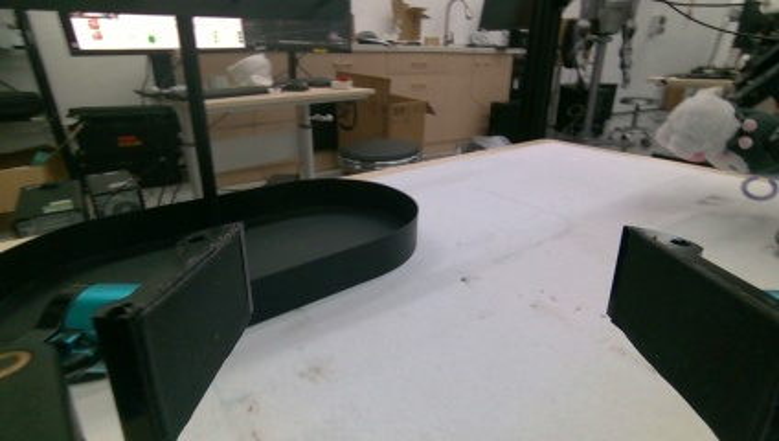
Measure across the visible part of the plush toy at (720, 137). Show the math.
Real size ≈ 5.9 cm
Edge pixels: (713, 167), (729, 102)
Size in pixels = √((729 - 713)² + (167 - 102)²) = 67 px
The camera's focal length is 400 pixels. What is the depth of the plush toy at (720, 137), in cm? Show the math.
Distance from the camera = focal length · real size / size in pixels = 400 · 5.9 / 67 = 35.2 cm
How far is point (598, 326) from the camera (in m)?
0.235
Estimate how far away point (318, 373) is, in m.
0.199
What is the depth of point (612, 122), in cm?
416.7
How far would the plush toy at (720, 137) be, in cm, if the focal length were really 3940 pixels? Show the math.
Distance from the camera = focal length · real size / size in pixels = 3940 · 5.9 / 67 = 347.0 cm
